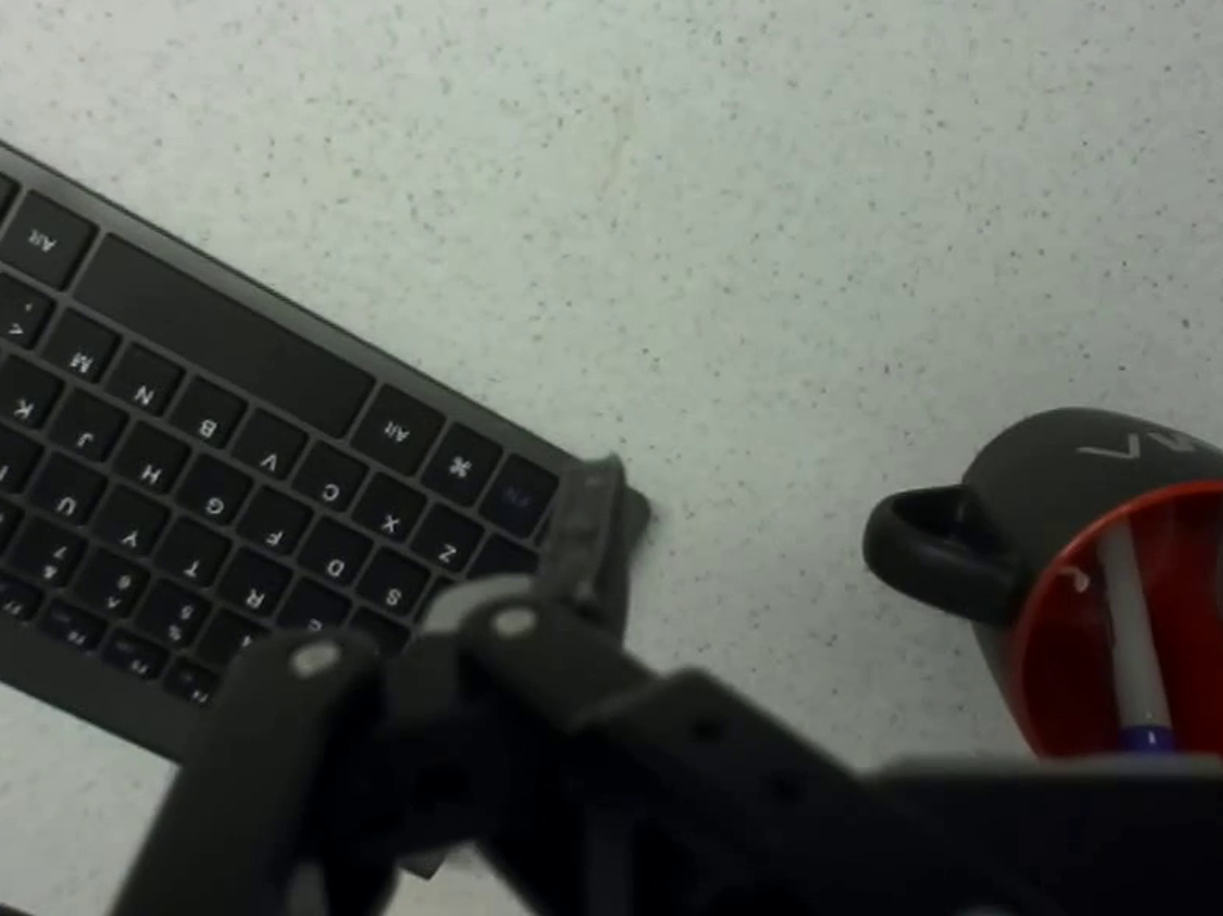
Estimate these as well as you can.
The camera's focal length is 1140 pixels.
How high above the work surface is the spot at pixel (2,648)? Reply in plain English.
Its height is 0.015 m.

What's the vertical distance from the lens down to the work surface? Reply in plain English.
It's 0.322 m up.

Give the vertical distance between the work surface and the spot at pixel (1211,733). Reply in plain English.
Its height is 0.057 m.

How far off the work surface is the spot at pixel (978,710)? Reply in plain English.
Its height is 0.000 m.

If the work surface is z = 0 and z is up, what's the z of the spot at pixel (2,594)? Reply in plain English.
Its height is 0.017 m.

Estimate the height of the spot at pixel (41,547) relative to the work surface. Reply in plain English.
Its height is 0.017 m.

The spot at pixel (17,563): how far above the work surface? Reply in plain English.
Its height is 0.017 m.

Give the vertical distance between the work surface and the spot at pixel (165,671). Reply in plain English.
It's 0.018 m up.

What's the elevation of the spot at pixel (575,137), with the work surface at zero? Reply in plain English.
Its height is 0.000 m.

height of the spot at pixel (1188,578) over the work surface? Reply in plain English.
It's 0.018 m up.

